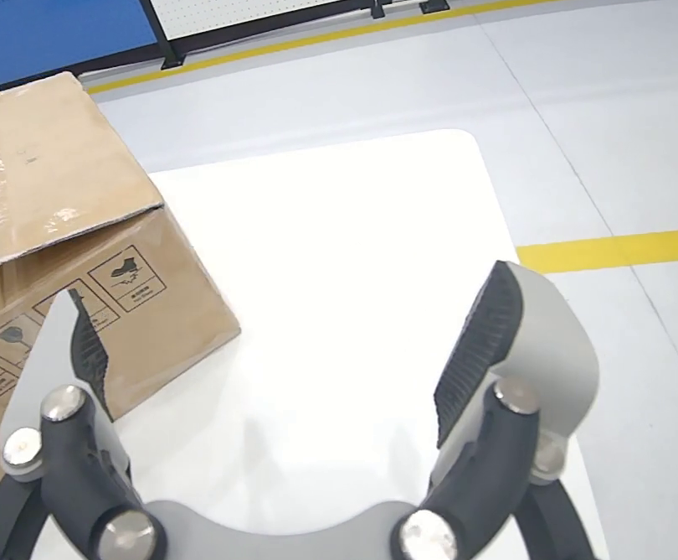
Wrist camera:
What's the depth of the spot at pixel column 485, row 53 in this frame? Roughly is fine. Reply in plain English. Somewhere near 1.8 metres.
How much more depth does the spot at pixel column 374, row 114 have than the spot at pixel column 493, row 255? Roughly is fine. Reply in plain English. Estimated 1.3 metres.
Is the spot at pixel column 649, row 28 more remote from the camera than the spot at pixel column 567, row 196? Return a boolean. true
Report the depth value at the spot at pixel column 111, row 106. Roughly is fine. Reply in plain English. It's 2.1 metres away.
Say how far the spot at pixel column 567, row 196 is from the spot at pixel column 111, row 106. Roughly is fine. Reply in plain English. The distance is about 2.2 metres.
